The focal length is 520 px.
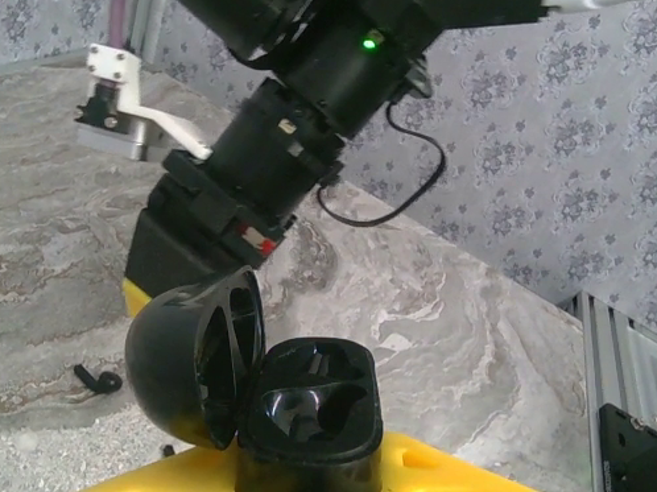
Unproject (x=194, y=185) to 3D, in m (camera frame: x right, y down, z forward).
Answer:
(-0.062, -0.028, 0.238)

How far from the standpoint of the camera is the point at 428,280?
1.898 feet

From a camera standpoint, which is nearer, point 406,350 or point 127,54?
point 127,54

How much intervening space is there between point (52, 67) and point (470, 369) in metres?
0.570

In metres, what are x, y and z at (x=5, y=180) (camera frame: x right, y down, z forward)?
(-0.275, -0.057, 0.428)

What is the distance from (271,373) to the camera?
83 millimetres

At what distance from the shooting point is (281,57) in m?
0.260

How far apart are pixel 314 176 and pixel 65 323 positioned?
0.698 ft

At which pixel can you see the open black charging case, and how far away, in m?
(313, 416), 0.078 m

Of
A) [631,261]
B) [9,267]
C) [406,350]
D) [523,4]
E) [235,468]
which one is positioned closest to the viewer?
[235,468]

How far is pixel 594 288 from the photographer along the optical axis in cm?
70.9

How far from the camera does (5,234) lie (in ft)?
1.264

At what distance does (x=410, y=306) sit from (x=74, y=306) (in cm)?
31.5

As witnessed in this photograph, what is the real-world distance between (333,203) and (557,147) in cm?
28.3

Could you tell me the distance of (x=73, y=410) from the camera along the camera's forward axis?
0.305 m

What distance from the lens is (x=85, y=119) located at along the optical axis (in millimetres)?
262

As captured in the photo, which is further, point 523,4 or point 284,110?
point 284,110

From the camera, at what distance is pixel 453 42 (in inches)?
25.08
